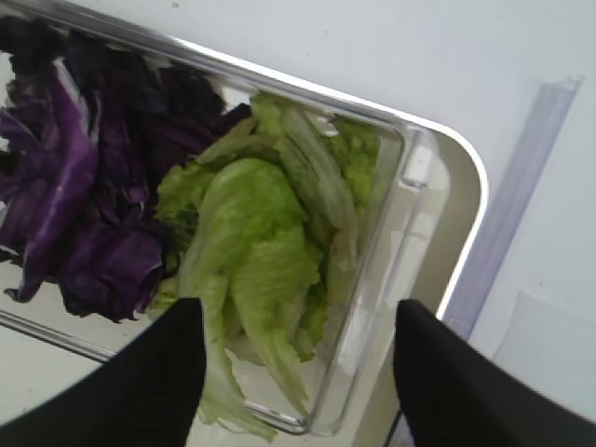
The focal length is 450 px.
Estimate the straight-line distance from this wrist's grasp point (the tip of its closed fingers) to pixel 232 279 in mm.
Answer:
74

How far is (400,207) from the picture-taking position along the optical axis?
0.22 m

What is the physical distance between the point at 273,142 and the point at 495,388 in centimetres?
14.8

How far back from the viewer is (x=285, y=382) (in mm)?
200

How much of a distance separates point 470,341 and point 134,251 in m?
0.17

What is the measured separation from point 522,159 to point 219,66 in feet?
0.48

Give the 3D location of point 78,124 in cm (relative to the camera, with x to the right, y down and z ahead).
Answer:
(-9.6, -3.7, 19.7)

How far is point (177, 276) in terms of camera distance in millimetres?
201

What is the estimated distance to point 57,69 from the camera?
0.631 feet

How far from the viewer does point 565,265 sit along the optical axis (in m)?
0.22

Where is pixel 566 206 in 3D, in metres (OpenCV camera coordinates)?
(0.122, -0.001, 0.211)

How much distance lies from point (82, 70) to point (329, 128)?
109 millimetres

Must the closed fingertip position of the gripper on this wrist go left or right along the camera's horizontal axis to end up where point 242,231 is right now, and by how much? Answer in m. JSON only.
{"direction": "left", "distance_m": 0.023}

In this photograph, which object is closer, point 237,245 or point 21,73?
point 237,245

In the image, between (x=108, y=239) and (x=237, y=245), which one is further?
(x=108, y=239)

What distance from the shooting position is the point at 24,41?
199mm

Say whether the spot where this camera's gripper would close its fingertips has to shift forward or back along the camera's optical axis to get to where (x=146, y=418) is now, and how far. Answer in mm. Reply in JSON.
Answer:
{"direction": "back", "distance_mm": 52}

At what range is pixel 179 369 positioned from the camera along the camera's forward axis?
8.3 centimetres

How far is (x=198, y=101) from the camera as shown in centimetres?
21.1

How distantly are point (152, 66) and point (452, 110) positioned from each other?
0.14 metres

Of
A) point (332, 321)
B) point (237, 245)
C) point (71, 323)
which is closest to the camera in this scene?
point (237, 245)

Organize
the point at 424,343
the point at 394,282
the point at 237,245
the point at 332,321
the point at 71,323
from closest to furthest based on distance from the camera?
the point at 424,343
the point at 237,245
the point at 332,321
the point at 394,282
the point at 71,323

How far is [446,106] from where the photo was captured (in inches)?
8.27

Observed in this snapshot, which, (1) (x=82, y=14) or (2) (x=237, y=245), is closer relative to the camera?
(2) (x=237, y=245)

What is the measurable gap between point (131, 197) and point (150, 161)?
0.065 ft

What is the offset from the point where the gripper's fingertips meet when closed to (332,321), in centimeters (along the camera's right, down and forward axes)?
(1.5, 1.8, 8.6)

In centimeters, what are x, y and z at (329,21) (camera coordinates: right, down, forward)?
(1.3, -8.7, 21.1)
